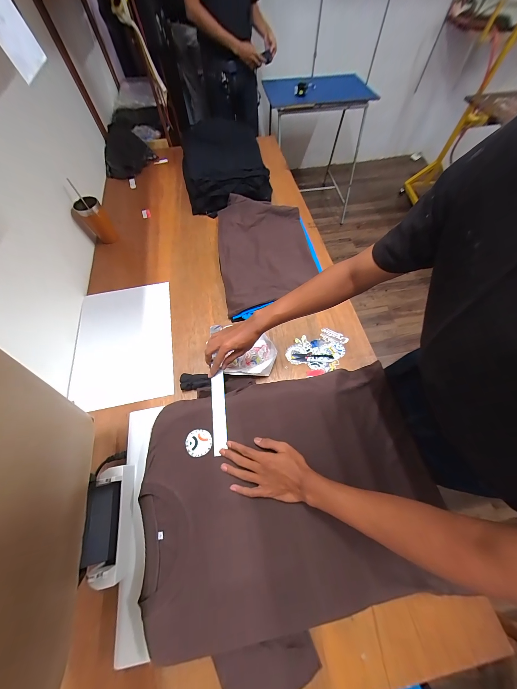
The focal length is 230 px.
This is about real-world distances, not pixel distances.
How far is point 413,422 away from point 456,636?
0.381 metres

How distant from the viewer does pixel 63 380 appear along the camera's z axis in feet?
2.607

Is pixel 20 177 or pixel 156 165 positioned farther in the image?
pixel 156 165

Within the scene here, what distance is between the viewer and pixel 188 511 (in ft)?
1.461

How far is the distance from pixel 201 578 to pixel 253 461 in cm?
20.1

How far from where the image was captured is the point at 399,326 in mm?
1658

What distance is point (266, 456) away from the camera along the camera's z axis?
1.520ft

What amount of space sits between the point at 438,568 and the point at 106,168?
5.235ft

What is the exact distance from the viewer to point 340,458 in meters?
0.504

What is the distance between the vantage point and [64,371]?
808 mm

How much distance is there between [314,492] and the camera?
0.403 m

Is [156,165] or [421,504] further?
[156,165]

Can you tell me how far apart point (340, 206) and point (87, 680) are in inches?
116.69

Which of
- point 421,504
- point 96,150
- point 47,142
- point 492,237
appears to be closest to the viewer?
point 492,237

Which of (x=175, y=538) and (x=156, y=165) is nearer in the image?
(x=175, y=538)

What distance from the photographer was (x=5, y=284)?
2.200 feet

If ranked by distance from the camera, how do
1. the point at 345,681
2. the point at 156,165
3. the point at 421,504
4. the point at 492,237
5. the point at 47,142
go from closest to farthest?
1. the point at 492,237
2. the point at 421,504
3. the point at 345,681
4. the point at 47,142
5. the point at 156,165

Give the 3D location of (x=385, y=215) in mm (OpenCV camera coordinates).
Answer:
(1250, -1274, 2272)

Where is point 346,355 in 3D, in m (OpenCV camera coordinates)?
(0.271, 0.034, 0.711)

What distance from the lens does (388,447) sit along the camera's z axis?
0.584m

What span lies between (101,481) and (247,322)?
43.3cm

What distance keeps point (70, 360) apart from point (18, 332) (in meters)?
0.160

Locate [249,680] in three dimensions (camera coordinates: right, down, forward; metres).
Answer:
(-0.017, 0.600, 0.412)
